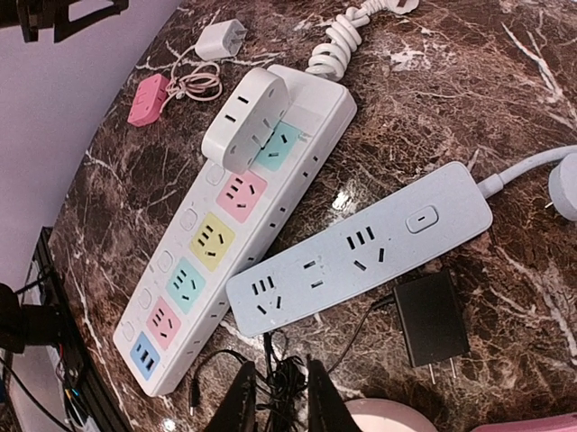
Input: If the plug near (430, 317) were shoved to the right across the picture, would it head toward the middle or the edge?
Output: the edge
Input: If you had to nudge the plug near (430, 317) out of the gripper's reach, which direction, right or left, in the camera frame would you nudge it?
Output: right
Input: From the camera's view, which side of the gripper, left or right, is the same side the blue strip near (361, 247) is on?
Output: right
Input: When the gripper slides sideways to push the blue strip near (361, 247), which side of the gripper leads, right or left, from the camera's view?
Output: right
